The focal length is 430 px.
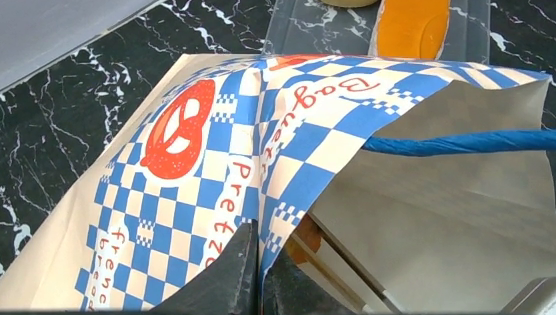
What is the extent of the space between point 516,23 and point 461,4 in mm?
66

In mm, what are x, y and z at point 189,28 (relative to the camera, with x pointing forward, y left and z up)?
(536, 109, 158)

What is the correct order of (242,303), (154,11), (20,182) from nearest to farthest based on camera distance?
(242,303) < (20,182) < (154,11)

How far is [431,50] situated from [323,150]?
0.371 m

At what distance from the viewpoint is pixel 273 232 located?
0.116 m

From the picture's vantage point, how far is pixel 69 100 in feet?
1.630

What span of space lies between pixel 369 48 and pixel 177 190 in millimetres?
371

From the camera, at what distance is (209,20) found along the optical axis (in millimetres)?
540

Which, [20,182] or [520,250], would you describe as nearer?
[520,250]

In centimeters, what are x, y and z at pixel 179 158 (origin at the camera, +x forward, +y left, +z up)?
(16.9, 3.9, -0.1)

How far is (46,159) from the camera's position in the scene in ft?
1.522

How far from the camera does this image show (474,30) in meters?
0.516

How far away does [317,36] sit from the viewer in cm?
52.2

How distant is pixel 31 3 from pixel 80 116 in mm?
137

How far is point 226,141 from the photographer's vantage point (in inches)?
6.19

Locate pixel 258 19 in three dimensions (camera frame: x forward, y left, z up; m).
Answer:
(0.538, 0.024, 0.168)

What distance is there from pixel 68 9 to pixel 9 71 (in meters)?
0.103

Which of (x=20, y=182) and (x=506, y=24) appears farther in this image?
(x=506, y=24)

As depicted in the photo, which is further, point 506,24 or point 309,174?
point 506,24

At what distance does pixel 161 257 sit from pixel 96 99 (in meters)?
0.385

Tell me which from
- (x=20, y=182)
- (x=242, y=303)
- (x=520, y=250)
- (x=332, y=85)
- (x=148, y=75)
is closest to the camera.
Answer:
(x=242, y=303)

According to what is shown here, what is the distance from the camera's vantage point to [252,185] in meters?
0.144

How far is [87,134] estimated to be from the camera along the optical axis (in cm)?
47.6
